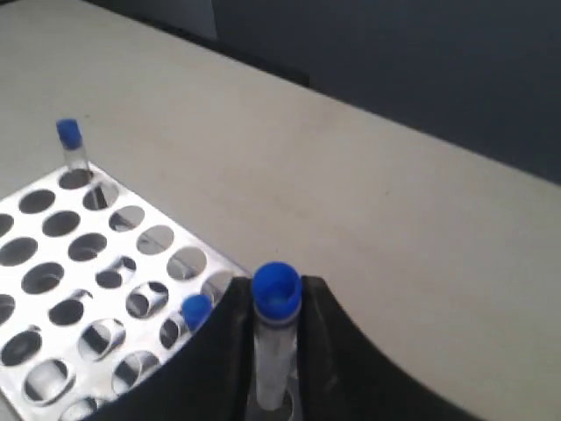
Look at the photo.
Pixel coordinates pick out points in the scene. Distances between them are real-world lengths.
Between the spot at pixel (216,159) and the spot at pixel (191,124), the distance is 3 in.
The distance of the spot at pixel (425,384) from the spot at pixel (157,131) is about 13 in.
The range from the camera to the spot at pixel (157,131) is 18 in.
From the lens, the spot at pixel (236,272) is about 9 in away.
Between the spot at pixel (230,363) and the spot at pixel (422,53), the distance is 29 in.
The camera's distance to the spot at pixel (191,124) comes out to 18 in.
The camera's distance to the spot at pixel (216,159) comes out to 17 in.
The distance from the camera to the spot at pixel (230,363) is 3 in.
